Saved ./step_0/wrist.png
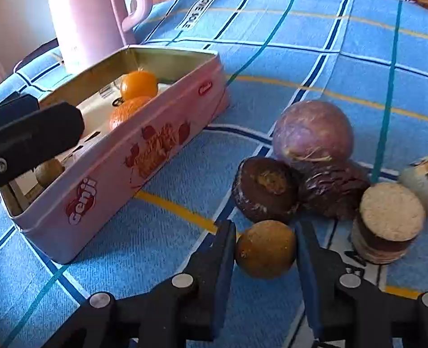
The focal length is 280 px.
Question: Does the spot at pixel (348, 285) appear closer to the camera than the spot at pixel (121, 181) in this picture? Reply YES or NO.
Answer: YES

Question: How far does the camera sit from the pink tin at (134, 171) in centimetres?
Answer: 18.0

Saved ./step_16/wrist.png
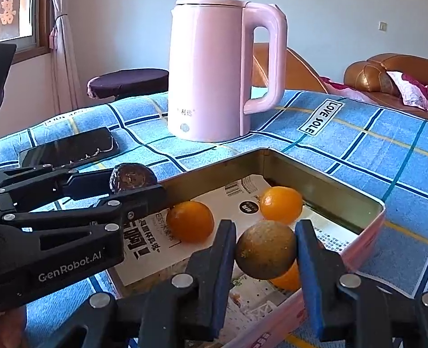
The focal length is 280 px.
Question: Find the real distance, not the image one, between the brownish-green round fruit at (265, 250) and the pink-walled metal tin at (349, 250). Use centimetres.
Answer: 8.4

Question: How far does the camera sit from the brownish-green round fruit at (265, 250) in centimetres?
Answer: 10.6

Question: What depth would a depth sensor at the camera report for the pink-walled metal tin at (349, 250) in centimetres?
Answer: 15.6

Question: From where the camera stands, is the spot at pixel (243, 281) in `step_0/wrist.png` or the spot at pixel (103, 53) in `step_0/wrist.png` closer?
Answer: spot at pixel (243, 281) in `step_0/wrist.png`

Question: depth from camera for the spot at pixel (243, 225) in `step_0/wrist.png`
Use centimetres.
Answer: 15.0

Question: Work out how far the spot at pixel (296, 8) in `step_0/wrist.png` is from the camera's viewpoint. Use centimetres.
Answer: 32.2

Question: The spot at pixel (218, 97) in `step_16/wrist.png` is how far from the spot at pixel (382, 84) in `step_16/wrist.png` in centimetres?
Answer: 213.6

